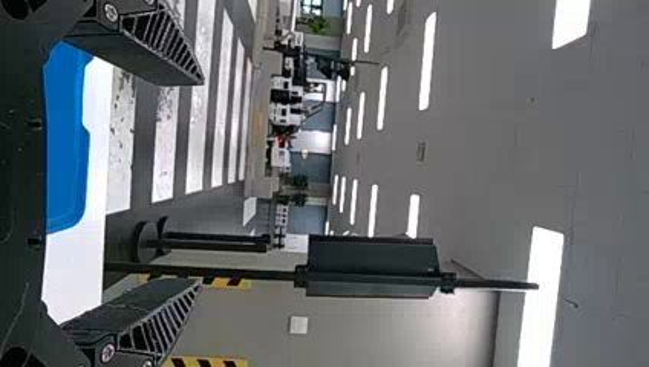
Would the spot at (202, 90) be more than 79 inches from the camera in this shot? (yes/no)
yes
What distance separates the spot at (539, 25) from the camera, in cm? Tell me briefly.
The range from the camera to the spot at (539, 25) is 224.0 centimeters.
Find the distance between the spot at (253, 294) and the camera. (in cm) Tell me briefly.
Relative to the camera, the spot at (253, 294) sits at a depth of 229.3 centimeters.
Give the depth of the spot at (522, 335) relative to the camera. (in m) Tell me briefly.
The camera sees the spot at (522, 335) at a depth of 2.181 meters.
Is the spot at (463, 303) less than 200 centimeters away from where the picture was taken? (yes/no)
no
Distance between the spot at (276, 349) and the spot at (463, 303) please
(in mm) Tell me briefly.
The spot at (463, 303) lies at a distance from the spot at (276, 349) of about 1391 millimeters.
